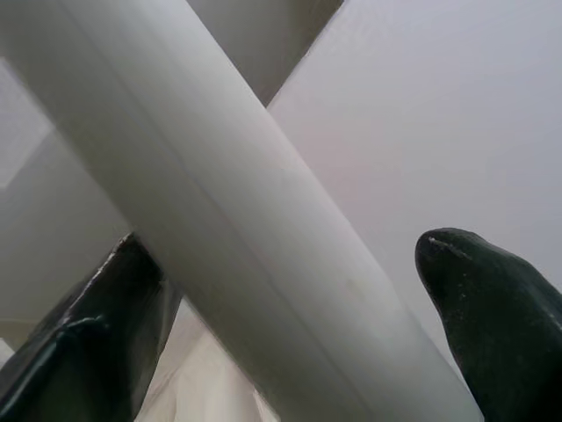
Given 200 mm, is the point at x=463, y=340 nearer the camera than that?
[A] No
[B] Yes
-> B
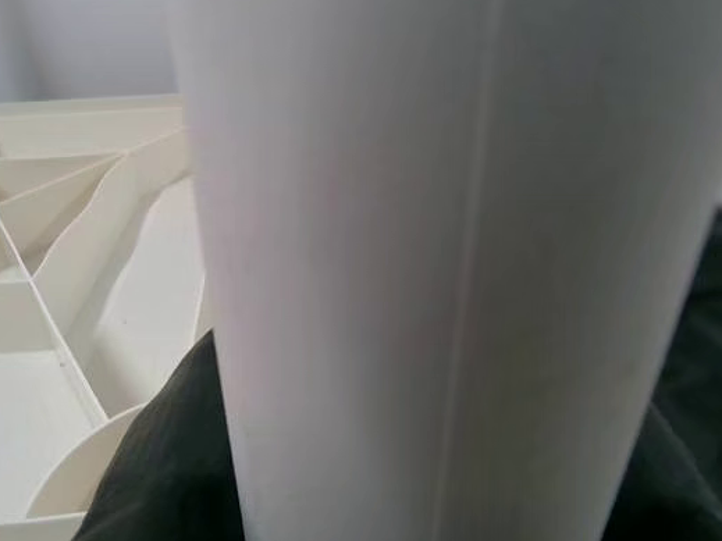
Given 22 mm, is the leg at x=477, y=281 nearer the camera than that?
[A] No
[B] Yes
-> A
